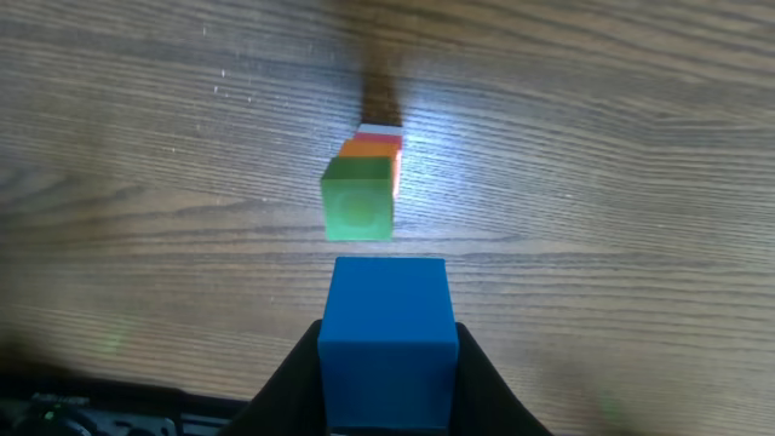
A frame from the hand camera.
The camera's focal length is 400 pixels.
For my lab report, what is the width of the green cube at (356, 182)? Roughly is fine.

Just about 3 cm.

